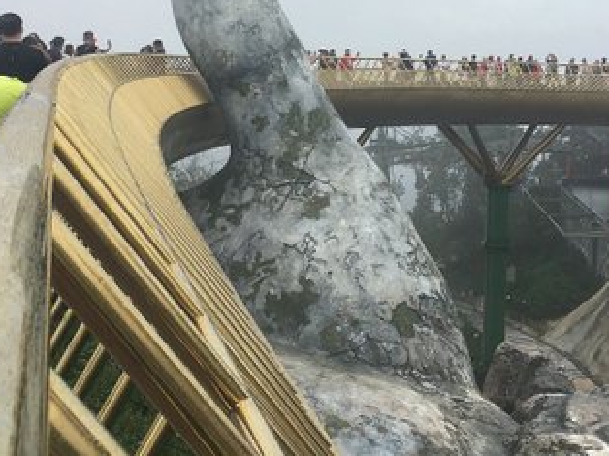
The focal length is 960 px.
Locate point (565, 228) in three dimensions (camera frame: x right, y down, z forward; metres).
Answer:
(11.84, -0.02, 43.57)

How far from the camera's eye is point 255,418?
2.02m

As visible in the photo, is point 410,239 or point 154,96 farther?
point 410,239

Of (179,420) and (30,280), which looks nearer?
(30,280)

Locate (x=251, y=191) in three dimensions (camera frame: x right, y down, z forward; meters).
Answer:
(-0.92, -0.64, 16.60)

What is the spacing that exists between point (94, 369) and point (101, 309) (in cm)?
192

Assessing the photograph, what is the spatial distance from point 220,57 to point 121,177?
13.5m

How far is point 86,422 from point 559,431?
1277 cm

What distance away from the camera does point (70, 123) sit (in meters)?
3.31

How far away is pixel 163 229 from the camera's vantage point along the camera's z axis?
3523 mm

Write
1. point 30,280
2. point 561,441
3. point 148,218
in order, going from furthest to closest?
point 561,441
point 148,218
point 30,280

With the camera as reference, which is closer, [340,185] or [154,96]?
[154,96]

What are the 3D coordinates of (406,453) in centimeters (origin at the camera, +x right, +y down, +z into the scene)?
(134, 294, 1289)

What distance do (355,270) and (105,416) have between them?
12.8 metres

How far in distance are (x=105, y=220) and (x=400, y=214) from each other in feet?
48.2

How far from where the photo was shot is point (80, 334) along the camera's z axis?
3.45 meters

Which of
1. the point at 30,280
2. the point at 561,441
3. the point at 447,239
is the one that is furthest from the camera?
the point at 447,239

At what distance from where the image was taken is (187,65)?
64.6ft

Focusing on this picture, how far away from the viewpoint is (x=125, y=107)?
847 cm

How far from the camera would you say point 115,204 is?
264cm

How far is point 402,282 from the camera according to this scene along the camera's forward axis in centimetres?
1575

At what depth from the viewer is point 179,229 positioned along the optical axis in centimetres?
420

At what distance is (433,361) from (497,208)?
44.2 ft
